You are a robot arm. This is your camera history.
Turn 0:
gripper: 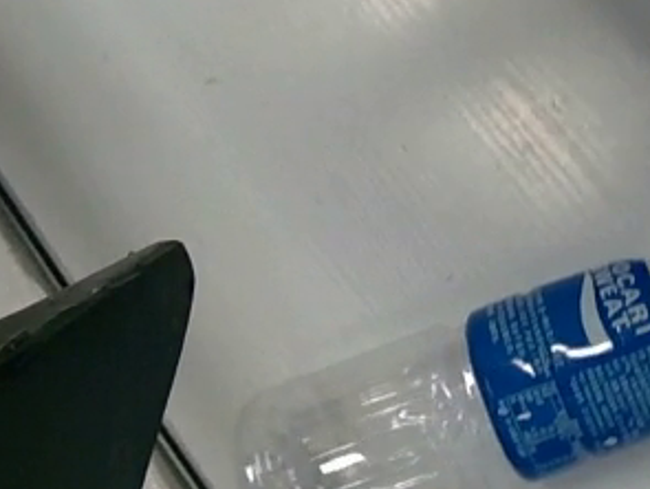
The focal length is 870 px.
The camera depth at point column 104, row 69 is 0.431m.
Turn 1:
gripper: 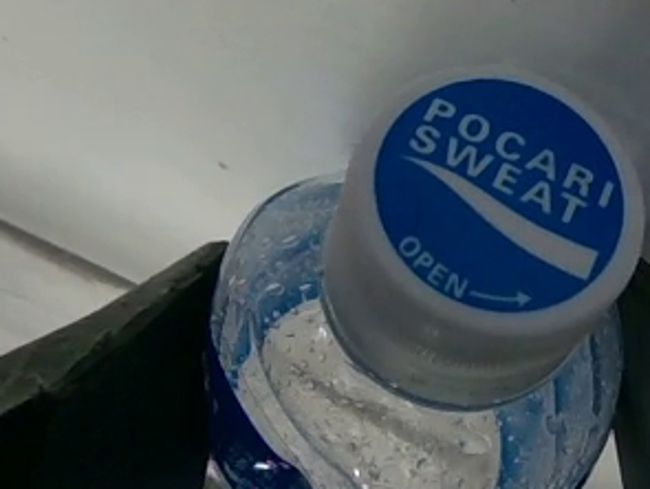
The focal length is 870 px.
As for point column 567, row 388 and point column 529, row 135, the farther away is point column 567, row 388.
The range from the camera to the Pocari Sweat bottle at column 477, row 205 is 0.086m.
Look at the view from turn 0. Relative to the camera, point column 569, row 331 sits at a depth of 0.290m.
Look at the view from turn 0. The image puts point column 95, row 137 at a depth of 0.429m.
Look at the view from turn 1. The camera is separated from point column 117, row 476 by 0.102m.
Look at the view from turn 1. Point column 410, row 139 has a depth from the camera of 0.089m.
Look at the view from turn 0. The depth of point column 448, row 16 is 0.372m.
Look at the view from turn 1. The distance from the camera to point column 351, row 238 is 0.089m.
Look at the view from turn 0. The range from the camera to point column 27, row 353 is 0.102m.
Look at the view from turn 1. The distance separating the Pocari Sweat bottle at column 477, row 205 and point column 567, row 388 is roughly 0.038m.
